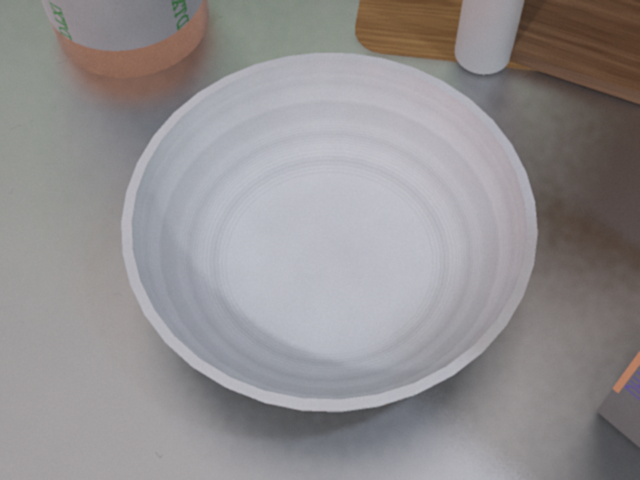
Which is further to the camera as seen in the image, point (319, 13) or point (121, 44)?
point (319, 13)

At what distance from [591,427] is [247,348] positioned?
0.106 meters

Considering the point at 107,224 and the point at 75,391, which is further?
the point at 107,224

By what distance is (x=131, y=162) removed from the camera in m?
0.329

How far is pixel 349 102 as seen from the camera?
0.316 meters

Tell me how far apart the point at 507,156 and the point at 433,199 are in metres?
0.033

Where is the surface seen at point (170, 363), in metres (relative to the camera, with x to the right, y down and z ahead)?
(-0.047, 0.038, 0.291)

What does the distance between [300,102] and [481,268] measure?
0.084 m

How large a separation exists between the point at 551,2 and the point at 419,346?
15.3 centimetres

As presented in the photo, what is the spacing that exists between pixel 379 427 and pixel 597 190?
0.114 meters

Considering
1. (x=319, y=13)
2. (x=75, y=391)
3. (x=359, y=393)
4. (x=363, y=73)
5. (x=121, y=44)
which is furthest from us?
(x=319, y=13)

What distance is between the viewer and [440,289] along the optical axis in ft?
0.969

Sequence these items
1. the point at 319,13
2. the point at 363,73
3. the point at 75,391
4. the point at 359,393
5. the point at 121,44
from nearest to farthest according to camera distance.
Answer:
the point at 359,393, the point at 75,391, the point at 363,73, the point at 121,44, the point at 319,13

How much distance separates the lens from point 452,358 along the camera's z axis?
26.3 cm

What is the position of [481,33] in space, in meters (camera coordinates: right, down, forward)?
(0.057, -0.072, 0.327)

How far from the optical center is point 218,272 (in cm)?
30.0

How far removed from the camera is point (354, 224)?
310mm

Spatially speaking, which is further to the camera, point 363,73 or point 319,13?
point 319,13

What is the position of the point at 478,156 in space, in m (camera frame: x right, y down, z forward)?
(0.051, -0.027, 0.299)

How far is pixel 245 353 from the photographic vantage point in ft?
0.921

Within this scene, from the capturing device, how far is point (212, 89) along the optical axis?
0.990 ft

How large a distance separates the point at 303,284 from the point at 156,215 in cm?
5.1

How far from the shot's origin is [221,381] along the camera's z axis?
252 mm
